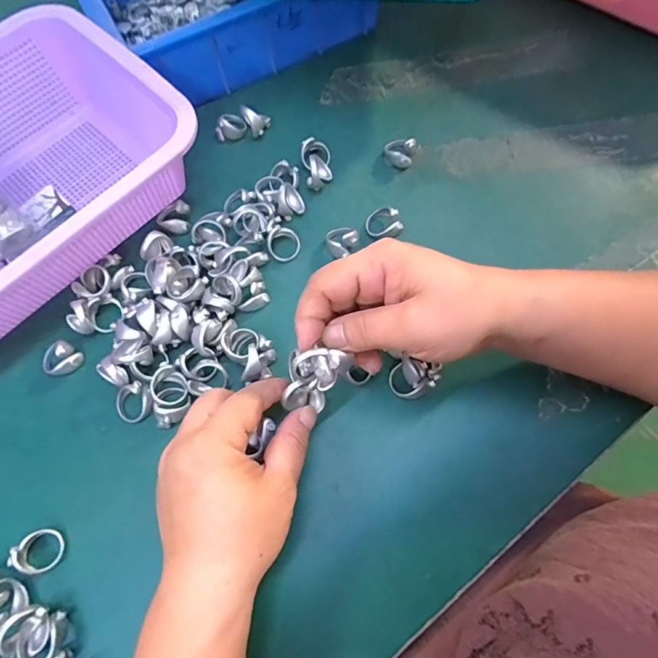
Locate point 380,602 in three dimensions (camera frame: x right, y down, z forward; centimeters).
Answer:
(3.0, 15.8, 26.2)

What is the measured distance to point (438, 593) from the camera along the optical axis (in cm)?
26.3

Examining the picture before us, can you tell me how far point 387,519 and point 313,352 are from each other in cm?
12.1

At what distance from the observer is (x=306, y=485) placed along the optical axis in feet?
0.933

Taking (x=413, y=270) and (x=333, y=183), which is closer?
(x=413, y=270)

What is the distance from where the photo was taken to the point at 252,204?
345 mm

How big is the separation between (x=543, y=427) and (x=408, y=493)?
0.326 ft

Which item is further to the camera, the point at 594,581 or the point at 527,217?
the point at 527,217

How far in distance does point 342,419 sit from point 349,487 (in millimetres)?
42

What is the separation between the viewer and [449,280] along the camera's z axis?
22.4 centimetres

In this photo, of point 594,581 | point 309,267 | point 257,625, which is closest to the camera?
point 594,581

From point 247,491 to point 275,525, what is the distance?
0.022 metres

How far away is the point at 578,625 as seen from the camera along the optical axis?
0.182 metres

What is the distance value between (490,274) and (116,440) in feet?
0.843

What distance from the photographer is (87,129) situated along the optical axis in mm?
394

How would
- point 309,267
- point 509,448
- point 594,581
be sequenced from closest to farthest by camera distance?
point 594,581 < point 509,448 < point 309,267

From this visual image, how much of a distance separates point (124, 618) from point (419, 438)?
20.7 cm

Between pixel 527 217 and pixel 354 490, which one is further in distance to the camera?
pixel 527 217

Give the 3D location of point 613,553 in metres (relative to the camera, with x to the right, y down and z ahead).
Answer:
(0.124, 0.098, 0.197)

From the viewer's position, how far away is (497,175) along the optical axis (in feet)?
1.208

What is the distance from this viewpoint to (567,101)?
38.7cm

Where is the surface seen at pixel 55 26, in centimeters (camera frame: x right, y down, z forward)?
(-20.5, -22.8, 34.0)

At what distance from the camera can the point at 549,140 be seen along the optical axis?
37.6cm
